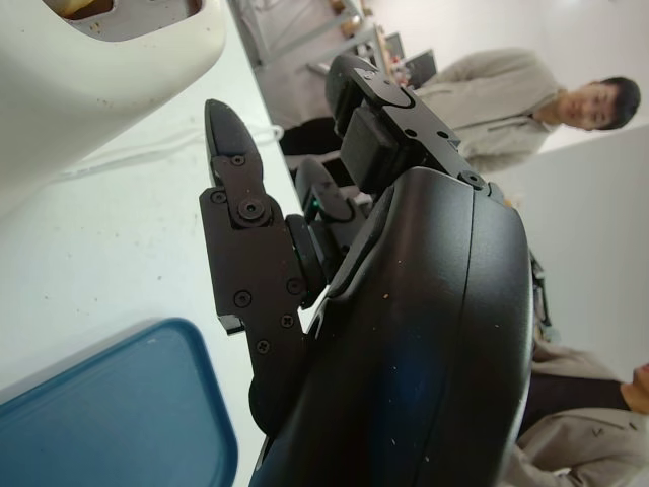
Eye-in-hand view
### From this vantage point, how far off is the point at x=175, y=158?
310mm

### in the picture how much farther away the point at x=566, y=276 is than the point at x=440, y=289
2778mm

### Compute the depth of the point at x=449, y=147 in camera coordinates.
92mm

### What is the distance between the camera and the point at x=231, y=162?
92mm

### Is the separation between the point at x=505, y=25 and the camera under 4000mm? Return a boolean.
True

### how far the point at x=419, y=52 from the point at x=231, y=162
3542mm

